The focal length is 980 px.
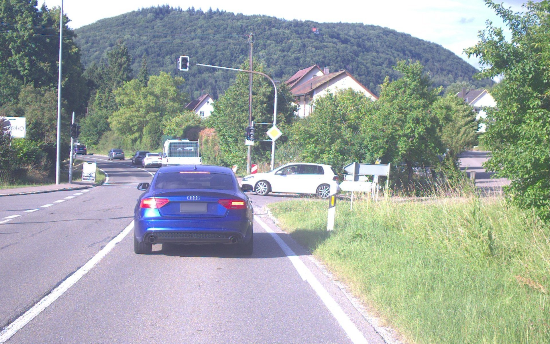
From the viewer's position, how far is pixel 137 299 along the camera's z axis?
34.1 feet

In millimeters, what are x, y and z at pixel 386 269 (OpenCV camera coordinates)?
(1379, 1222, 11995)

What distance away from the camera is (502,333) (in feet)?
24.4

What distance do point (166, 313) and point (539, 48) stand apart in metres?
8.52

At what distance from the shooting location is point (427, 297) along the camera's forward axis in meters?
9.57

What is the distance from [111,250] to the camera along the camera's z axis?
1545 centimetres

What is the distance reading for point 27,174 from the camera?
48193 millimetres

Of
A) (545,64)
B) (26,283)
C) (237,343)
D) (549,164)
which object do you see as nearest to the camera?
(237,343)

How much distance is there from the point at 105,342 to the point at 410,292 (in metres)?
3.37

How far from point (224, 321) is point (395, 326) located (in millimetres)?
1595

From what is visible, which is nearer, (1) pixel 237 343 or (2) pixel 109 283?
(1) pixel 237 343

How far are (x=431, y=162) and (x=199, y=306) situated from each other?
39.8 meters

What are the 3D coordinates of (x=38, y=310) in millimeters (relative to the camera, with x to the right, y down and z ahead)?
(-2291, 1376, 9584)

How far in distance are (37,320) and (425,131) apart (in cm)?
3771

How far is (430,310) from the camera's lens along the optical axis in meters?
8.65

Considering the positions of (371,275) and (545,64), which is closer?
(371,275)

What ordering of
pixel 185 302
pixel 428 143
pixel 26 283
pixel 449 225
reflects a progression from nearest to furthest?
pixel 185 302
pixel 26 283
pixel 449 225
pixel 428 143

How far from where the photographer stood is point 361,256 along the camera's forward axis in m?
13.6

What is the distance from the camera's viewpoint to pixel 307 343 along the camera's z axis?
810 centimetres

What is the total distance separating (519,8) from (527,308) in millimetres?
7704

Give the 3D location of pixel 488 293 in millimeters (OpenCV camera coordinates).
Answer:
(2122, 1229, 9679)

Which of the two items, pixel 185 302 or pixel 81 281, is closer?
pixel 185 302

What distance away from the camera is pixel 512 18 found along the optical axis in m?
15.4
